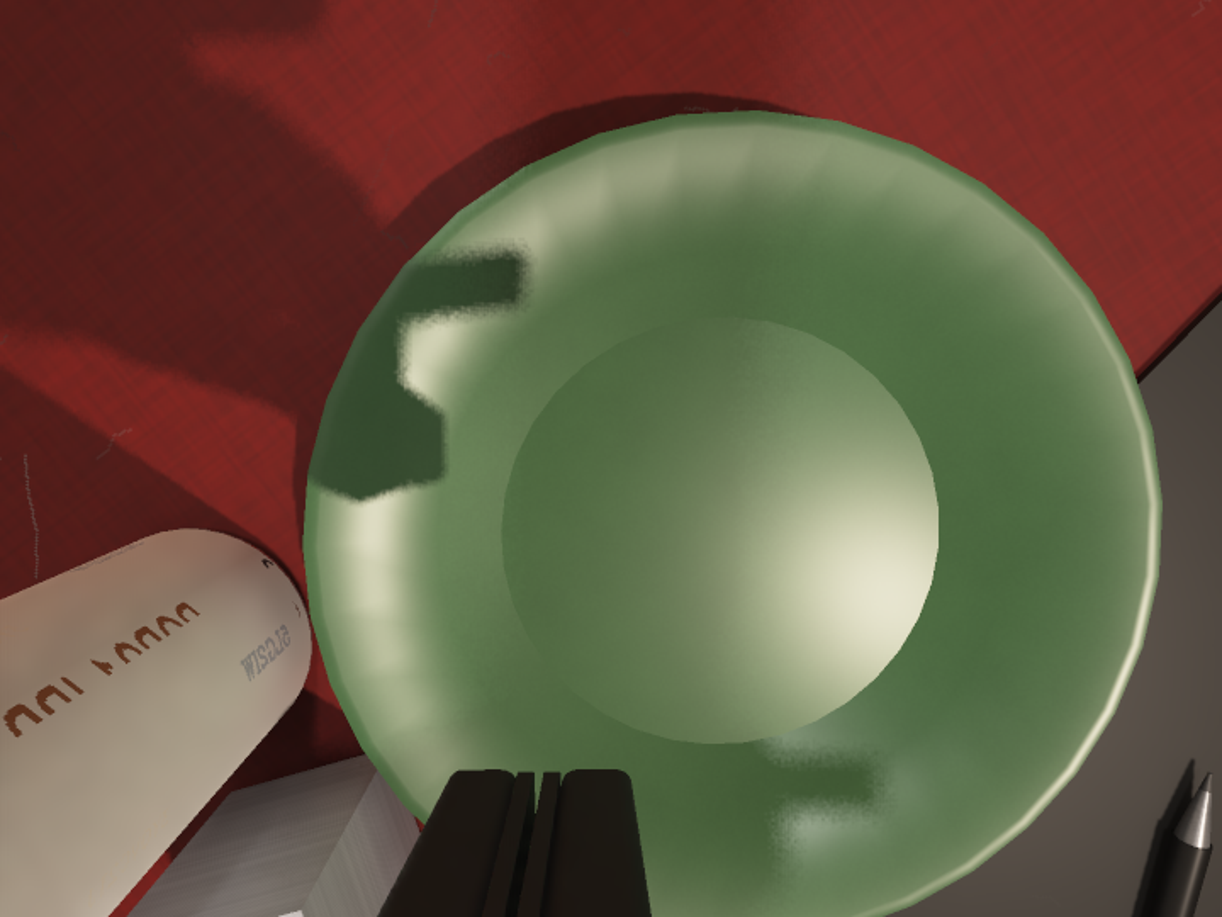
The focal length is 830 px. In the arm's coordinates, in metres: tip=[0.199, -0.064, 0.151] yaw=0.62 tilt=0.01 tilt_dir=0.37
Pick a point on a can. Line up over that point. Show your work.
Can: pixel (134, 708)
Spot straight below the gripper: (578, 579)
Error right in the picture ≈ -0.066 m
Error up in the picture ≈ -0.002 m
Picture right, in the arm's axes = (cos(yaw), sin(yaw)) = (cos(0.62), sin(0.62)) = (0.814, 0.581)
Picture up, in the arm's axes = (-sin(yaw), cos(yaw)) = (-0.581, 0.814)
Move = error right · picture right + error up · picture up = -0.066 · (0.814, 0.581) + (-0.002) · (-0.581, 0.814) = (-0.053, -0.040) m
Goal = tip + move = (0.199, -0.064) + (-0.053, -0.040) = (0.146, -0.104) m
Length of the move = √((-0.053)² + (-0.040)²) = 0.066 m
Lined up already (within 0.02 m)? 0.066 ≥ 0.02, so no
